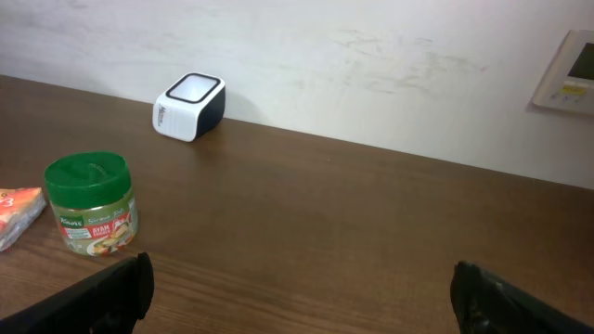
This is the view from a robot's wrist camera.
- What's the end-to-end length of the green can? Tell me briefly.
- 10.1 centimeters or so.
